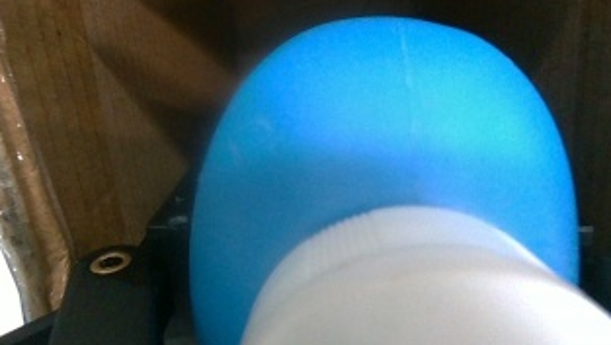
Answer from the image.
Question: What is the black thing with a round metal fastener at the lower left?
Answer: It looks like part of the gripper that the camera is mounted on.

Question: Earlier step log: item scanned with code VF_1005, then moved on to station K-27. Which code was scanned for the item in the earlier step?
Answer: The code scanned for the item was VF_1005.

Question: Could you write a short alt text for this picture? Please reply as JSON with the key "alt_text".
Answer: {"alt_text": "Close-up of a rounded blue object with a white ridged top, with black gripper hardware and brown cardboard-like surfaces around it."}

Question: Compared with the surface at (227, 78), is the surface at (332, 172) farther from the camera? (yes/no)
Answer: no

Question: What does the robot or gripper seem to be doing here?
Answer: It seems to be picking up or placing a container in a cardboard box.

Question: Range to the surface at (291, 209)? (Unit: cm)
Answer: roughly 7.5 cm

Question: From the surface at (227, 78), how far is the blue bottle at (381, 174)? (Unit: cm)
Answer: roughly 13.3 cm

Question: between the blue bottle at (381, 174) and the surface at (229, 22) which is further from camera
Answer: the surface at (229, 22)

